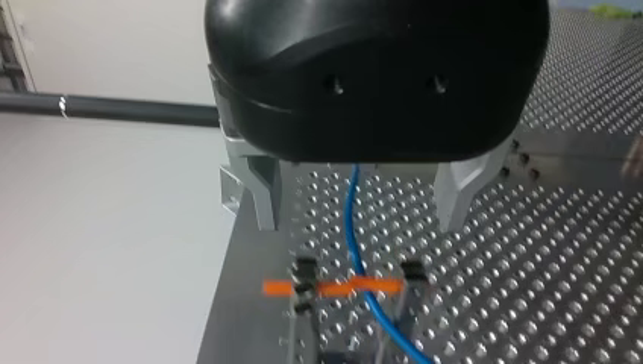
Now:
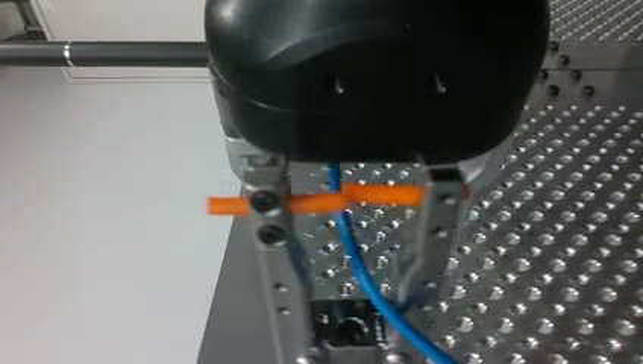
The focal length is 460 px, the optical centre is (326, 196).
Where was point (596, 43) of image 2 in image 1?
[544, 131]
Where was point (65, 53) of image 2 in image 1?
[61, 106]
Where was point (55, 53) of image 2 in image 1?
[49, 103]
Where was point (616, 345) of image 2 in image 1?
out of view
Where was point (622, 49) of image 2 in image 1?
[563, 136]
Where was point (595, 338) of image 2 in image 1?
out of view
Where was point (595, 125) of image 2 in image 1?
[537, 204]
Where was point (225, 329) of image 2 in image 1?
out of view
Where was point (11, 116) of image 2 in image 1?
out of view
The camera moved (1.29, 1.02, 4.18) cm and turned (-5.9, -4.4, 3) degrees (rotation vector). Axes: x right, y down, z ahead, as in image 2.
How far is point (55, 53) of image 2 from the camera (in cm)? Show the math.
Match in image 1: (49, 103)
Lens distortion: small
With the camera's turn undone = (49, 103) rotated by (5.9, 4.4, -3) degrees = (84, 71)
Disparity in x = 84 - 55 = 29 px
Pixels from centre = 84 - 326 = -242 px
Depth = (focal length * move right - pixels from centre * move ahead) / disparity = (460 * 1.29 - (-242) * 4.18) / 29 = (593.4 - (-1011.56)) / 29 = 1604.96 / 29 = 55.3 cm
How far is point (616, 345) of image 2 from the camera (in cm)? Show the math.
Match in image 1: out of view, so can't triangulate
Estimated depth ~ 22.7 cm
